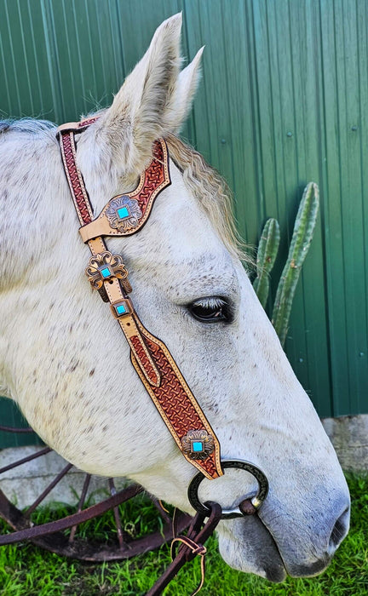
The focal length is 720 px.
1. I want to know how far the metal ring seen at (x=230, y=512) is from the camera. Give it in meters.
0.791 m.
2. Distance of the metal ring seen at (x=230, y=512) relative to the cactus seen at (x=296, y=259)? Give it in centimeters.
Straight line: 65.4 cm.
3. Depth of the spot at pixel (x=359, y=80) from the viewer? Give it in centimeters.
Estimated at 137.3 cm.
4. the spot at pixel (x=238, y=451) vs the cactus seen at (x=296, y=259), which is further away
I'd go with the cactus seen at (x=296, y=259).
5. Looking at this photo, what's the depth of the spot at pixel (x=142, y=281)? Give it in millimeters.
740 mm.
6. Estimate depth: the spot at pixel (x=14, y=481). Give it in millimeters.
Roughly 1460 mm from the viewpoint.
